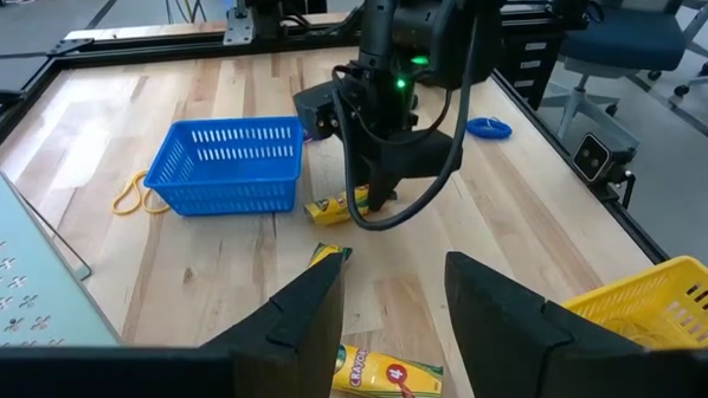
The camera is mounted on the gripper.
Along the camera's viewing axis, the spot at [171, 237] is 395 millimetres out.
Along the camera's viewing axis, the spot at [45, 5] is 3183 millimetres out.
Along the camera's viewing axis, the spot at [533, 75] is 802 millimetres out.
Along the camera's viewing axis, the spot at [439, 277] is 355 millimetres out.
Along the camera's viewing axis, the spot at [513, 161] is 472 millimetres out.
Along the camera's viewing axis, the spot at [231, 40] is 682 millimetres out.
